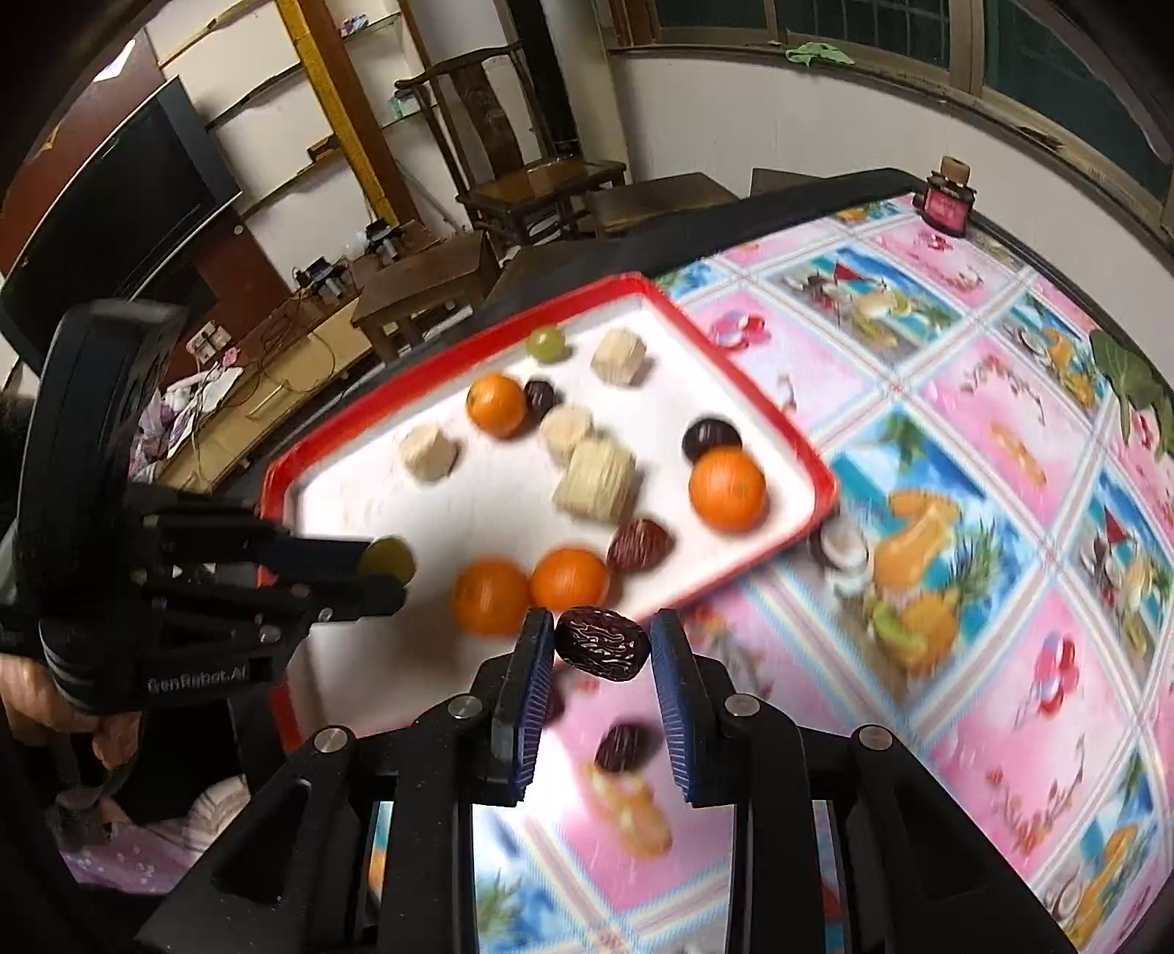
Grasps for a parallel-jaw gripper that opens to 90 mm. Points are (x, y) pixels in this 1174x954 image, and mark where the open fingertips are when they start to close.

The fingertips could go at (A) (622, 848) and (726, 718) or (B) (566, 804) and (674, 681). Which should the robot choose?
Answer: B

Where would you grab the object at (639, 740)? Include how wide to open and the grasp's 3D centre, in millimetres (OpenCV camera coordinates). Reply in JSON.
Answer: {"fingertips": [[608, 703], [638, 790]], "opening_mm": 41, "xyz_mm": [10, 101, 170]}

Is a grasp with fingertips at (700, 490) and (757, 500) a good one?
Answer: No

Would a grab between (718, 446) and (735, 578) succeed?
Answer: No

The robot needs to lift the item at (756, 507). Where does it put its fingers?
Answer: [[652, 505], [793, 501]]

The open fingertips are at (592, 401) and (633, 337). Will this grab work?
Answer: Yes

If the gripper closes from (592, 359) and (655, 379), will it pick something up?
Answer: Yes

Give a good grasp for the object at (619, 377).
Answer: [[577, 354], [673, 384]]

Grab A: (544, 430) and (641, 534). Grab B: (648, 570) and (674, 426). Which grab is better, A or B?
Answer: A

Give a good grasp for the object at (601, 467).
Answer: [[538, 504], [660, 467]]

